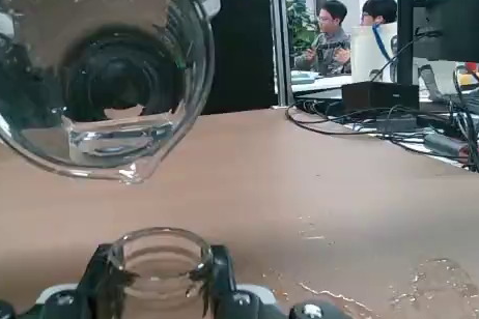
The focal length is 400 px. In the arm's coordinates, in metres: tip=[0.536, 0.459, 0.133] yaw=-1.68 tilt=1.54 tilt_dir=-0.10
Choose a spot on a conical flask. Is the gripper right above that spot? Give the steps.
Conical flask: at (163, 260)
Spot straight below the gripper: (164, 265)
Gap right in the picture ≈ 0.000 m
Gap up in the picture ≈ 0.001 m
Picture right, in the arm's axes = (cos(yaw), sin(yaw)) = (cos(-1.68), sin(-1.68)) = (-0.109, -0.994)
Picture up, in the arm's axes = (-sin(yaw), cos(yaw)) = (0.994, -0.109)
Move = gap right × picture right + gap up × picture up = 0.000 × (-0.109, -0.994) + 0.001 × (0.994, -0.109) = (0.001, 0.000) m
Goal = tip + move = (0.536, 0.459) + (0.001, 0.000) = (0.537, 0.459) m
Length of the move = √(0.001² + 0.000²) = 0.001 m
Lined up (within 0.02 m)? 0.001 < 0.02, so yes
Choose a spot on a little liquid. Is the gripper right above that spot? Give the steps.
Little liquid: at (119, 139)
Spot straight below the gripper: (164, 265)
Gap right in the picture ≈ -0.022 m
Gap up in the picture ≈ 0.054 m
Picture right, in the arm's axes = (cos(yaw), sin(yaw)) = (cos(-1.68), sin(-1.68)) = (-0.109, -0.994)
Picture up, in the arm's axes = (-sin(yaw), cos(yaw)) = (0.994, -0.109)
Move = gap right × picture right + gap up × picture up = -0.022 × (-0.109, -0.994) + 0.054 × (0.994, -0.109) = (0.056, 0.016) m
Goal = tip + move = (0.536, 0.459) + (0.056, 0.016) = (0.592, 0.475) m
Length of the move = √(0.056² + 0.016²) = 0.058 m
Lined up (within 0.02 m)? 0.058 ≥ 0.02, so no
